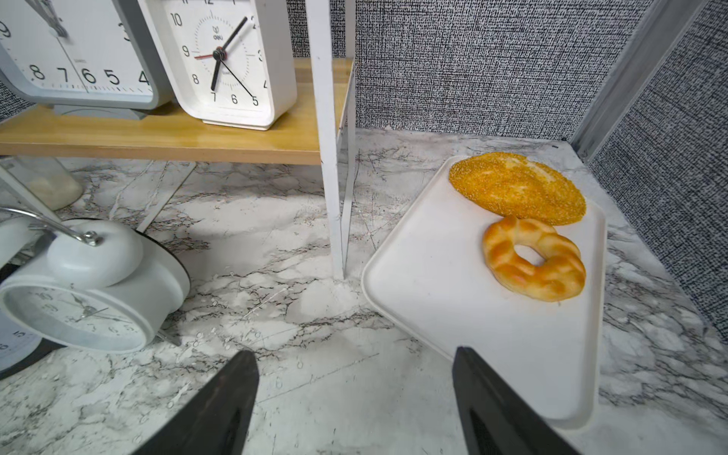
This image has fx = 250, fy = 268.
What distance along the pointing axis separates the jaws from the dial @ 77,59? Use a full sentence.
Along where the gripper points, the separation between its tips and the dial @ 77,59 is 16.7 centimetres.
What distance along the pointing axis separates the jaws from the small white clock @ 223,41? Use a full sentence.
Along where the gripper points, the separation between its tips and the small white clock @ 223,41 is 13.5 centimetres.
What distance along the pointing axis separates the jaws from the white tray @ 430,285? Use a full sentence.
Along where the gripper points, the separation between its tips and the white tray @ 430,285 is 16.8 centimetres.
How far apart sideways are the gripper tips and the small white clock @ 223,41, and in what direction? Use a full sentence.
The left/right displacement of the small white clock @ 223,41 relative to the tool tip is 8.8 centimetres to the left.
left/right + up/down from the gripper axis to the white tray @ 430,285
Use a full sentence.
In the gripper's frame, pointing the fingers straight at the white tray @ 430,285 calls for a shift of 8.5 centimetres to the right and 10.4 centimetres down.
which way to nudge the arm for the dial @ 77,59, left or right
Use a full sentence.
To center on the dial @ 77,59, the arm must translate left.
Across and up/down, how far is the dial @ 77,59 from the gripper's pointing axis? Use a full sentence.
Aligning the claw with the dial @ 77,59 in the gripper's own frame takes 22.1 centimetres to the left and 10.5 centimetres up.
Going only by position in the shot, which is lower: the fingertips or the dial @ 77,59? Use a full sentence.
The fingertips are lower in the shot.
